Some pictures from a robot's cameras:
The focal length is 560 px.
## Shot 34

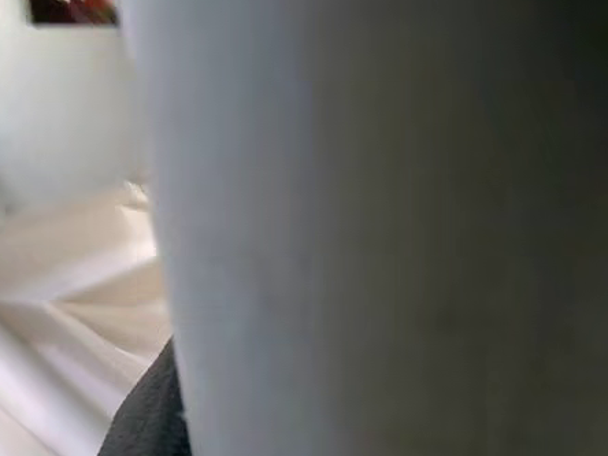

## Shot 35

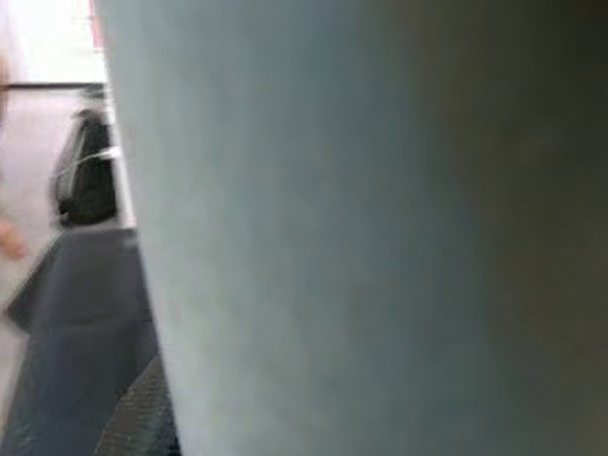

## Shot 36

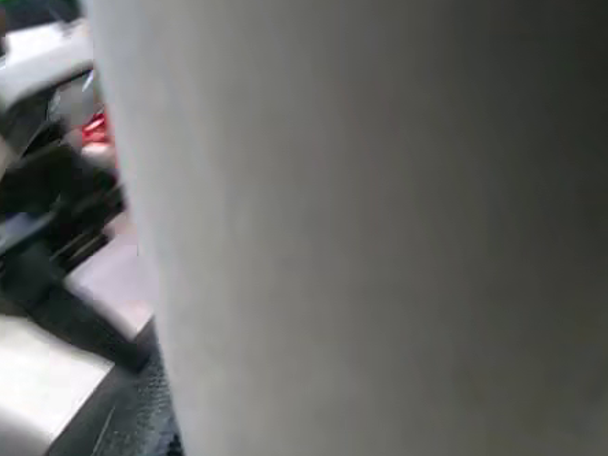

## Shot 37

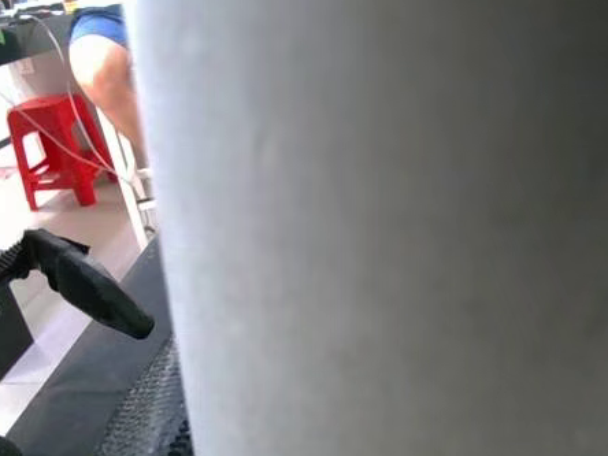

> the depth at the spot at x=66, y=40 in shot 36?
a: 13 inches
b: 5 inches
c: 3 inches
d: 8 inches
d: 8 inches
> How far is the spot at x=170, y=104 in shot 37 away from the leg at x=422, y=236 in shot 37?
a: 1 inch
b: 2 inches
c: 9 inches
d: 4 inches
a: 1 inch
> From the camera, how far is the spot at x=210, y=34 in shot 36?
2 inches
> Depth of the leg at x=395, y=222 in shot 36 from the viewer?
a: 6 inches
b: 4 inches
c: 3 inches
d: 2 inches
d: 2 inches
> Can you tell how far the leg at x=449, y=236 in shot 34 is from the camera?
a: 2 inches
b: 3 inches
a: 2 inches
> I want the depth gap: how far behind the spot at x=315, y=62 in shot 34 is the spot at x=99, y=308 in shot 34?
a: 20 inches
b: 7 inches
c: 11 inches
c: 11 inches
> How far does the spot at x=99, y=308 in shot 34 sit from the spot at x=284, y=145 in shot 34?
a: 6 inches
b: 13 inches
b: 13 inches
